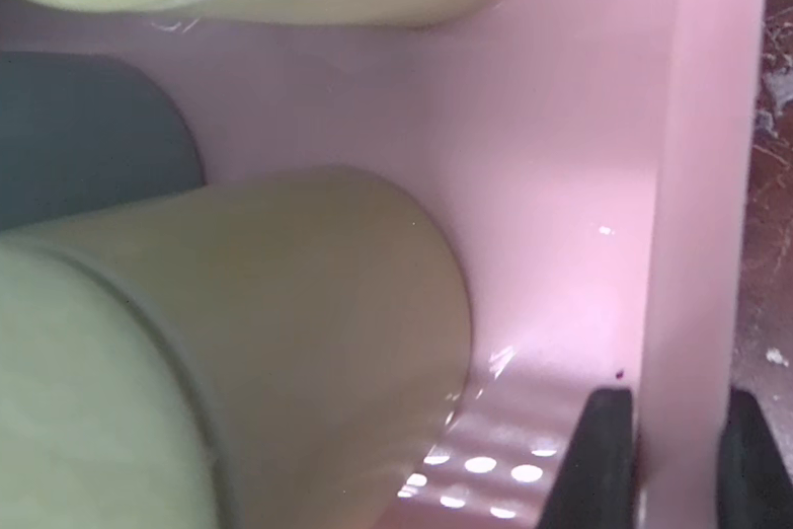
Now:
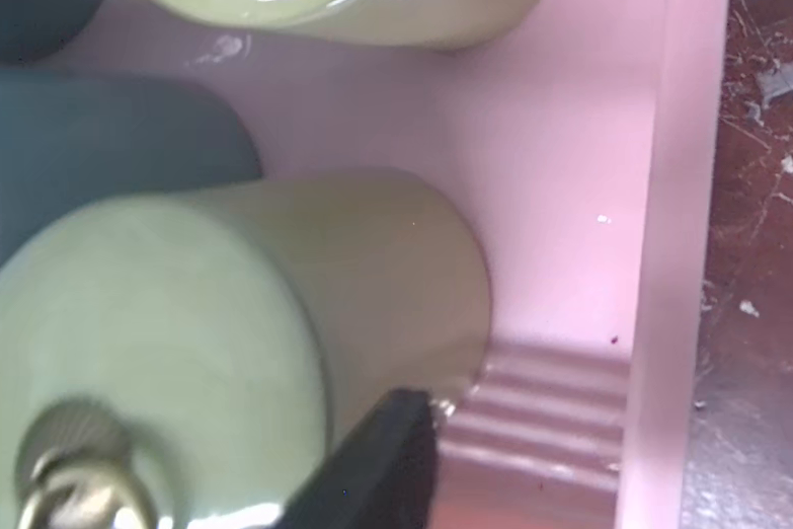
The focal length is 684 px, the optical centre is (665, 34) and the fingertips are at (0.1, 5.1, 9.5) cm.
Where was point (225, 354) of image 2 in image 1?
[73, 466]
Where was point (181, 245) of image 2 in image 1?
[22, 311]
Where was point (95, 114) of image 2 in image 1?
out of view
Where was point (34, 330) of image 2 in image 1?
out of view
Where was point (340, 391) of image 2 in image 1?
[243, 506]
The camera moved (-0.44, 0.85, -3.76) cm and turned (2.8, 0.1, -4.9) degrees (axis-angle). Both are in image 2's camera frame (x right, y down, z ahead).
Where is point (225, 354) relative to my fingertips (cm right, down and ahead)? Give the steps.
Match in image 1: (73, 466)
Lens distortion: small
Corrected for the turn = (73, 466) rotated by (-2.8, -0.1, 4.9) degrees = (15, 460)
Parallax in x = 15 − 225 = -210 px
Pixels from centre = 15 − 665 = -650 px
Depth = (focal length × move right − pixels from centre × move ahead) / parallax = (684 × (-0.44) − (-650) × (-3.76)) / (-210) = (-300.96 − 2444) / (-210) = -2744.96 / (-210) = 13.1 cm
Right of the camera ≈ -8.5 cm
Down from the camera ≈ 5.7 cm
Offset = (right, down, depth) − fingertips = (-8.5, 5.7, 13.1) − (0.1, 5.1, 9.5) = (-8.6, 0.6, 3.6) cm
If I closed now, would that point be between the fingertips? no
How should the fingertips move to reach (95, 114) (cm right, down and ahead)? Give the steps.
Match in image 1: out of view, so can't triangulate
Depth ≈ 17.7 cm
Right of the camera ≈ -14.8 cm
Down from the camera ≈ 1.9 cm
Offset = (right, down, depth) − fingertips = (-14.8, 1.9, 17.7) − (0.1, 5.1, 9.5) = (-14.9, -3.2, 8.2) cm
If I closed now, would that point be between the fingertips? no
